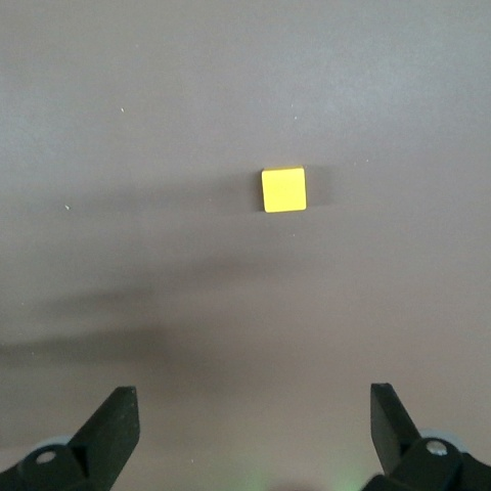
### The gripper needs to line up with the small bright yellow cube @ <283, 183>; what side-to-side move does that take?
I'd say 18 millimetres right.

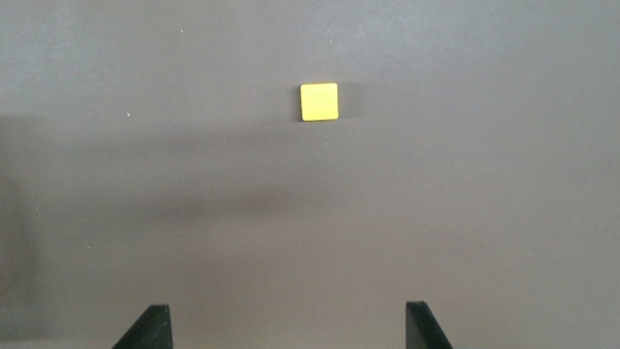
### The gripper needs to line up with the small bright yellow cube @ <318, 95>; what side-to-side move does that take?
I'd say 19 millimetres right.

